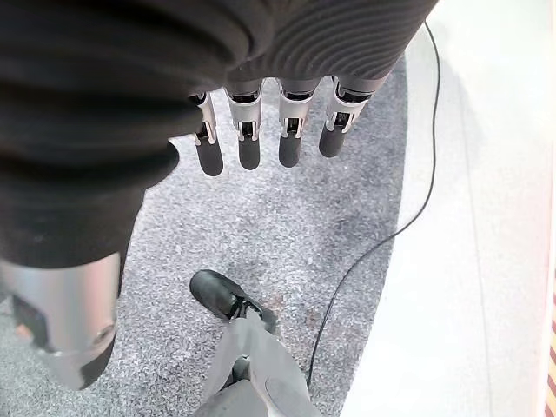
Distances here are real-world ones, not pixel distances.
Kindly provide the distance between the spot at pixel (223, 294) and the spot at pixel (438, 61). around 35.0 inches
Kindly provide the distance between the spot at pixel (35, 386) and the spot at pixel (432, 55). around 49.1 inches
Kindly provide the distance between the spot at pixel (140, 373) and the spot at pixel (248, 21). around 24.5 inches
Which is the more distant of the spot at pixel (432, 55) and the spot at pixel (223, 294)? the spot at pixel (432, 55)
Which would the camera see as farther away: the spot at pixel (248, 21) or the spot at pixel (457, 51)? the spot at pixel (457, 51)
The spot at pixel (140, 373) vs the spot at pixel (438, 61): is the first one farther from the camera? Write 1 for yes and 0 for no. 0
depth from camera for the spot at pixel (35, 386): around 19.8 inches
